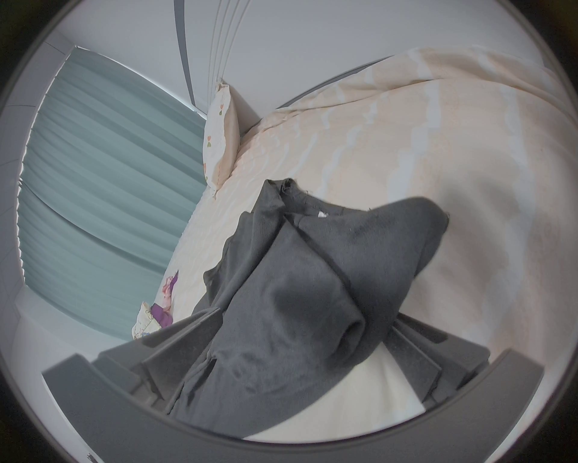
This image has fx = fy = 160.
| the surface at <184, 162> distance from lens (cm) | 122.3 |
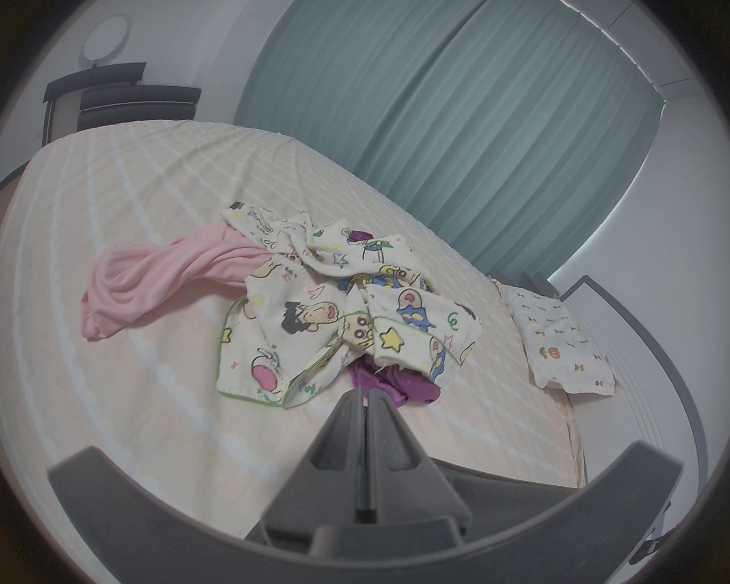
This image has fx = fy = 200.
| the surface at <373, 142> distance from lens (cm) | 118.8 |
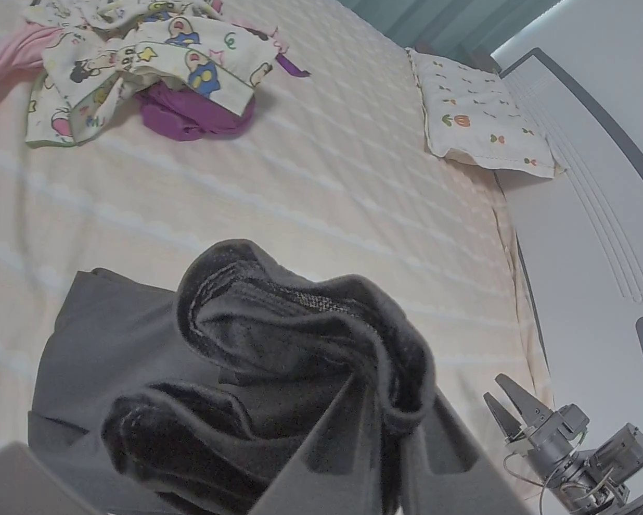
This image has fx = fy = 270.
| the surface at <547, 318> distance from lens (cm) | 51.1 |
